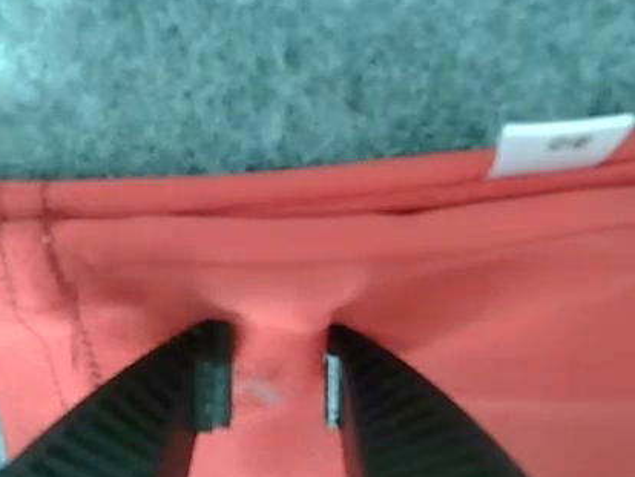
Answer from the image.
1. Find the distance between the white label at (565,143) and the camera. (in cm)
10.6 centimeters
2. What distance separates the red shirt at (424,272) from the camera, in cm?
11.7 centimeters
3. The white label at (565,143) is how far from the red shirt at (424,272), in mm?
30 millimeters
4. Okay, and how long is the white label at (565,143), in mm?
20 millimeters
